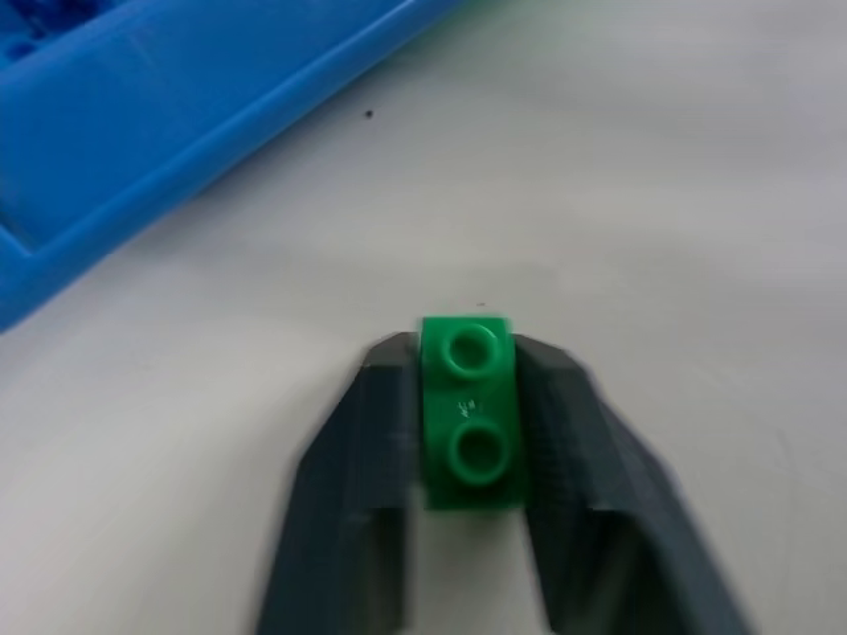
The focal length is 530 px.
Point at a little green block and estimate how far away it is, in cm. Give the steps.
Pixel: (466, 412)
Edge pixels: (471, 316), (473, 509)
Size in the image = √((473 - 471)² + (509 - 316)²) = 193 px
True size ≈ 3.2 cm
Depth = focal length · true size / size in the image = 530 · 3.2 / 193 = 8.8 cm
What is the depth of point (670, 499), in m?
0.064
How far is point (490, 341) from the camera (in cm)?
8.8
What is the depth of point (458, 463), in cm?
8.0
